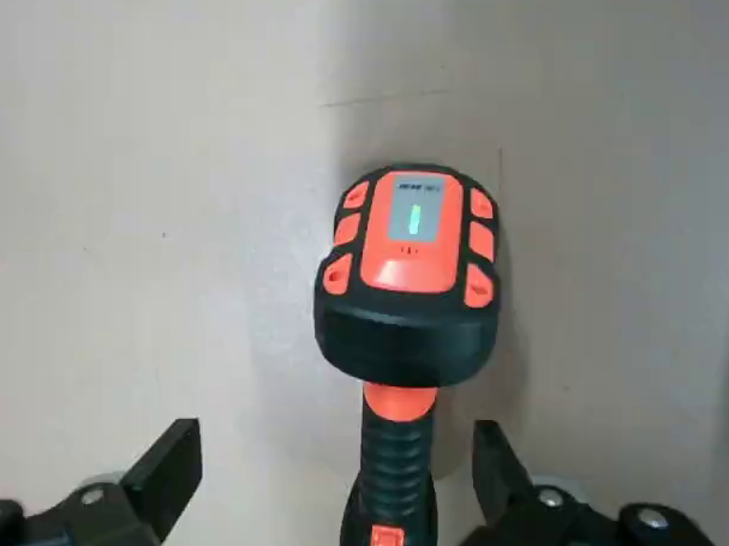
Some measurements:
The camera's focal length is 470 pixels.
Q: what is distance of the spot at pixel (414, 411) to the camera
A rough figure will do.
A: 18cm
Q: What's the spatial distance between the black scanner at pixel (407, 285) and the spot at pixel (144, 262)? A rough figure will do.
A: 18cm
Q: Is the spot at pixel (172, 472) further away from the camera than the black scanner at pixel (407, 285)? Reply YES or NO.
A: NO
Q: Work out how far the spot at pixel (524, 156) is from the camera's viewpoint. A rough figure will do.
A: 22cm
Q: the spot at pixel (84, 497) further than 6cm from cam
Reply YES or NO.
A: YES
